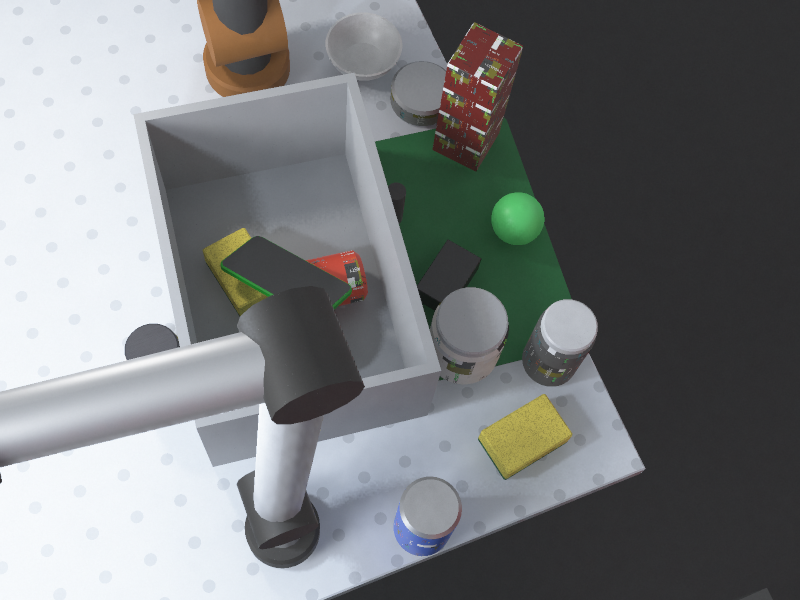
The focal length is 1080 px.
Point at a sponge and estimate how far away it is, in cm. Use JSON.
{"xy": [524, 436], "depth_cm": 125.2}
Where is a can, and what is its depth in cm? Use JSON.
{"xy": [427, 516], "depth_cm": 112.2}
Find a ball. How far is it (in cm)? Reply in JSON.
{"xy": [517, 218], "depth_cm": 132.5}
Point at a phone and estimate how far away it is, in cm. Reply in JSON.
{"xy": [280, 271], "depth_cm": 126.5}
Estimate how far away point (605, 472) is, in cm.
127.7
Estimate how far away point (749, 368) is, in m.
2.183
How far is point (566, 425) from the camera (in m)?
1.262
